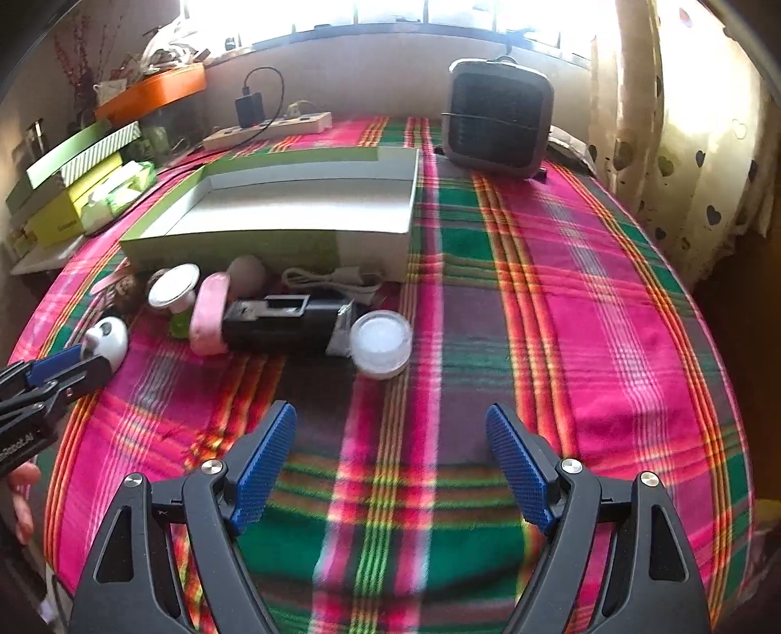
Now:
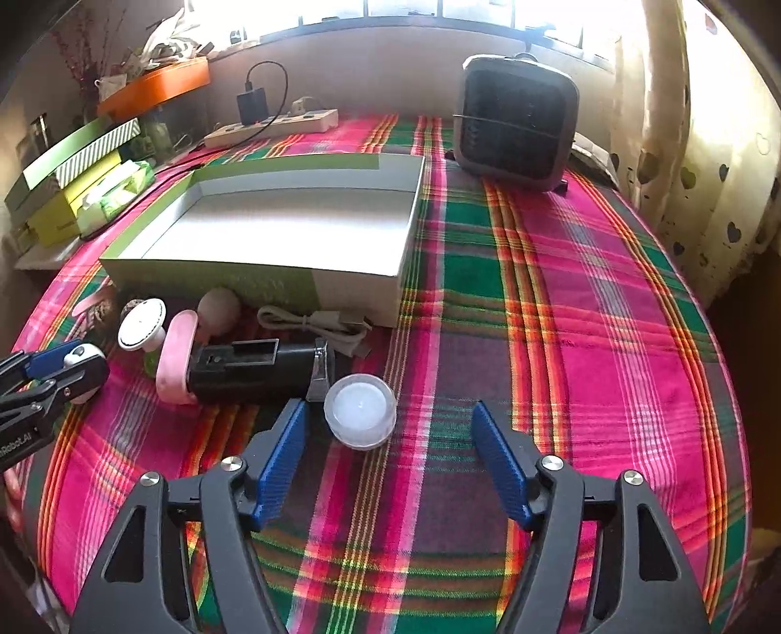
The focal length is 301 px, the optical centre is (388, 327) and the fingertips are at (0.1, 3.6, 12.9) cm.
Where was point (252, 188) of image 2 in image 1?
[258, 182]
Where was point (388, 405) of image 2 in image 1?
[404, 333]
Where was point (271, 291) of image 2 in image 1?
[294, 256]
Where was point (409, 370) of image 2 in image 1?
[419, 313]
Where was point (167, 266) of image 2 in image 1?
[194, 239]
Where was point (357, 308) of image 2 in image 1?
[374, 262]
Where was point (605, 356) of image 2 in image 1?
[586, 305]
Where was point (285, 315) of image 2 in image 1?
[309, 274]
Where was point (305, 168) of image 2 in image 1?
[310, 161]
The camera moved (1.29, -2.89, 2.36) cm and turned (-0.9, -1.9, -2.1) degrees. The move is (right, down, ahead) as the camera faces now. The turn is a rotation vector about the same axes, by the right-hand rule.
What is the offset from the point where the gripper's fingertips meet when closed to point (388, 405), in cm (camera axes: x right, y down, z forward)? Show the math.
In image 1: (404, 333)
Lens distortion: small
With the camera's turn undone = (404, 333) rotated by (0.9, 1.9, 2.1) degrees = (414, 329)
Parallax in y = 329 - 405 = -76 px
Pixels from centre = 329 - 327 = 2 px
Depth = (focal length * move down - pixels from centre * move ahead) / parallax = (301 * (-2.89) - 2 * 2.36) / (-76) = (-869.89 - 4.72) / (-76) = -874.61 / (-76) = 11.5 cm
Right of the camera = (x - centre x) * depth / focal length = (388 - 388) * 11.5 / 301 = 0.0 cm
Down from the camera = (y - centre y) * depth / focal length = (405 - 327) * 11.5 / 301 = 3.0 cm
From the fingertips = (right, down, depth) - fingertips = (0.0, 3.0, 11.5) - (0.1, 3.6, 12.9) = (-0.1, -0.6, -1.4) cm
Is that point where the fingertips would close? yes
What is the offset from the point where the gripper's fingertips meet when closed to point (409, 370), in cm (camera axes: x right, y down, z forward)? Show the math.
In image 1: (419, 313)
Lens distortion: small
With the camera's turn undone = (419, 313) rotated by (0.9, 1.9, 2.1) degrees = (430, 310)
Parallax in y = 310 - 370 = -60 px
Pixels from centre = 310 - 327 = -17 px
Depth = (focal length * move down - pixels from centre * move ahead) / parallax = (301 * (-2.89) - (-17) * 2.36) / (-60) = (-869.89 - (-40.12)) / (-60) = -829.77 / (-60) = 13.8 cm
Right of the camera = (x - centre x) * depth / focal length = (409 - 388) * 13.8 / 301 = 1.0 cm
Down from the camera = (y - centre y) * depth / focal length = (370 - 327) * 13.8 / 301 = 2.0 cm
From the fingertips = (right, down, depth) - fingertips = (1.0, 2.0, 13.8) - (0.1, 3.6, 12.9) = (0.9, -1.6, 0.9) cm
Is that point where the fingertips would close? maybe
